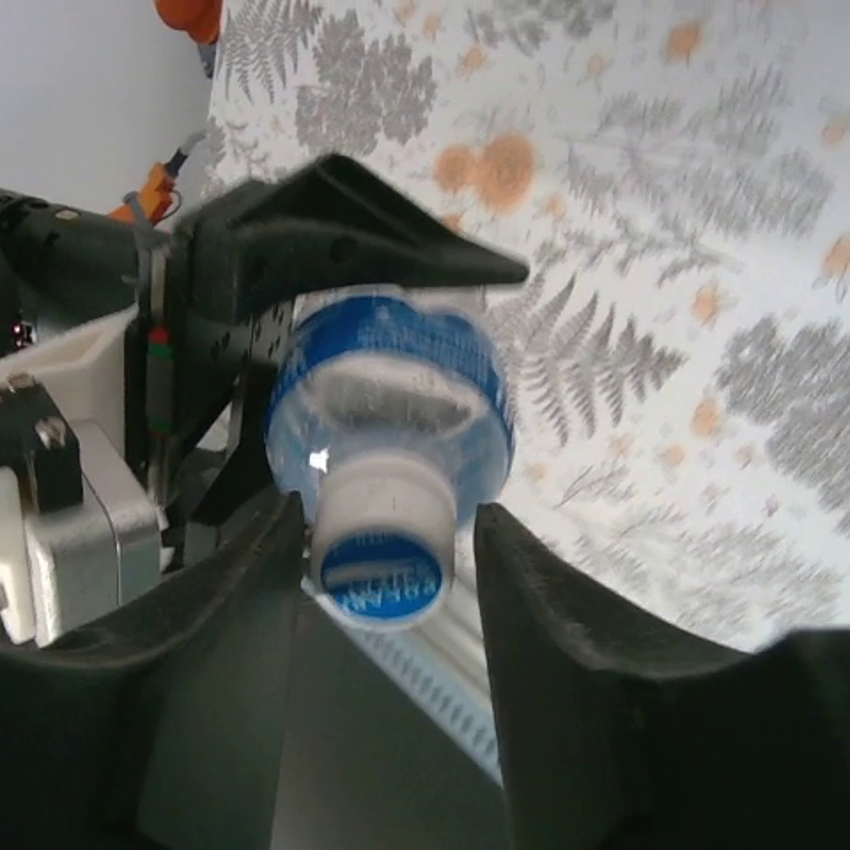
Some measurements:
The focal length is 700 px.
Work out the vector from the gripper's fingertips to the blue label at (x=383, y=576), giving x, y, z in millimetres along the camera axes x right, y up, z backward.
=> (-1, -11, 13)
